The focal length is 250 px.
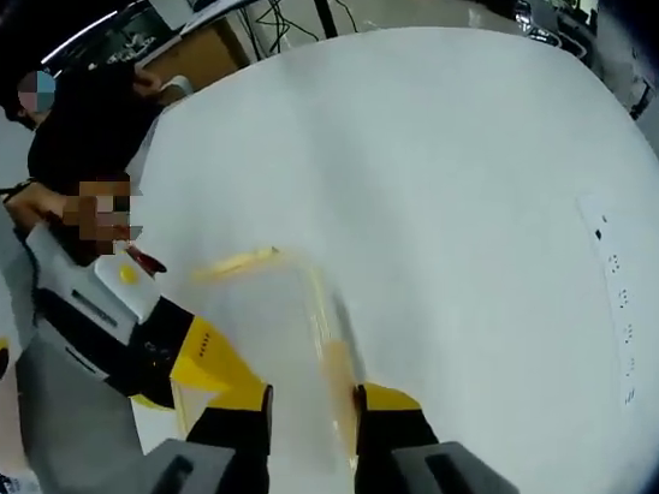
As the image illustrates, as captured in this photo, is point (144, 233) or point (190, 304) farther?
point (144, 233)

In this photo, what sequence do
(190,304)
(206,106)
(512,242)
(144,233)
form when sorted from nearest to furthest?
1. (512,242)
2. (190,304)
3. (144,233)
4. (206,106)

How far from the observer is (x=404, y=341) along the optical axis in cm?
17.7

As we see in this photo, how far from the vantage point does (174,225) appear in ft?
0.859

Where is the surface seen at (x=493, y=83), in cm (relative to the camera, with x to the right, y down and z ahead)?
(25.0, -24.9, 26.2)

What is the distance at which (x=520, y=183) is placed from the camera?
203 mm

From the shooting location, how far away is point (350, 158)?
246mm

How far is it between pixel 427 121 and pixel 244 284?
10.22 inches

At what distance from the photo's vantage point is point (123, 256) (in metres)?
0.078

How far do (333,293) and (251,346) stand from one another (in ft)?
0.273

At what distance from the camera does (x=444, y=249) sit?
0.196 m

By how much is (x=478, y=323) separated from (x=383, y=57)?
1.284ft

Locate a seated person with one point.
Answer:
[87,136]

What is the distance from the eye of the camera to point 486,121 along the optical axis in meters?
0.236

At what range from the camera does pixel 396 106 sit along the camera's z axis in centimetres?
26.4

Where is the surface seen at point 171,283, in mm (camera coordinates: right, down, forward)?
(-170, 37, 234)

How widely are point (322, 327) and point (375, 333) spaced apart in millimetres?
42

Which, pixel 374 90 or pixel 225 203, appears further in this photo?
pixel 374 90

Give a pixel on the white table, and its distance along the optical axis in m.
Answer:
[465, 196], 0.209 m
